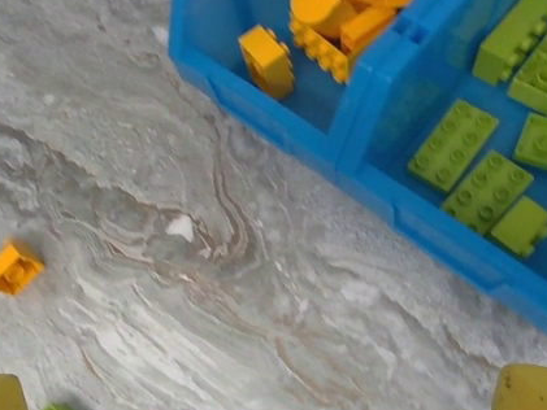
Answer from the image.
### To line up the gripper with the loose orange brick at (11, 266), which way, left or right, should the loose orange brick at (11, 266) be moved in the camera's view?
right

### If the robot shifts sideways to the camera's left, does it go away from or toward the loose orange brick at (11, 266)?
toward

